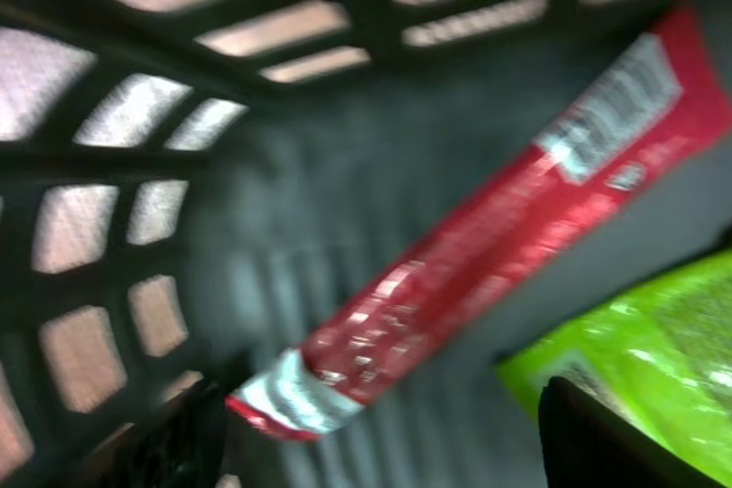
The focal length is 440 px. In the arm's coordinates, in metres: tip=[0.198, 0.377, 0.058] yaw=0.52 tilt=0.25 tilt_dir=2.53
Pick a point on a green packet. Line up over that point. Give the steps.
Green packet: at (692, 353)
Going straight down, the gripper lands at: (392, 347)
Error right in the picture ~ 0.078 m
Error up in the picture ~ 0.003 m
Picture right, in the arm's axes = (cos(yaw), sin(yaw)) = (cos(0.52), sin(0.52)) = (0.868, 0.497)
Picture up, in the arm's axes = (-sin(yaw), cos(yaw)) = (-0.497, 0.868)
Move = error right * picture right + error up * picture up = 0.078 * (0.868, 0.497) + 0.003 * (-0.497, 0.868) = (0.066, 0.041) m
New position = tip + move = (0.198, 0.377) + (0.066, 0.041) = (0.264, 0.418) m
Distance to move = sqrt(0.066**2 + 0.041**2) = 0.078 m
Lined up before the move (within 0.02 m)? 0.078 >= 0.02, so no
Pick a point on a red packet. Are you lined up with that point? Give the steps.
Red packet: at (652, 113)
Going straight down, the gripper lands at: (392, 347)
Error right in the picture ~ 0.060 m
Error up in the picture ~ 0.061 m
Picture right, in the arm's axes = (cos(yaw), sin(yaw)) = (cos(0.52), sin(0.52)) = (0.868, 0.497)
Picture up, in the arm's axes = (-sin(yaw), cos(yaw)) = (-0.497, 0.868)
Move = error right * picture right + error up * picture up = 0.060 * (0.868, 0.497) + 0.061 * (-0.497, 0.868) = (0.022, 0.083) m
New position = tip + move = (0.198, 0.377) + (0.022, 0.083) = (0.220, 0.460) m
Distance to move = sqrt(0.022**2 + 0.083**2) = 0.086 m
Lined up (within 0.02 m)? 0.086 >= 0.02, so no
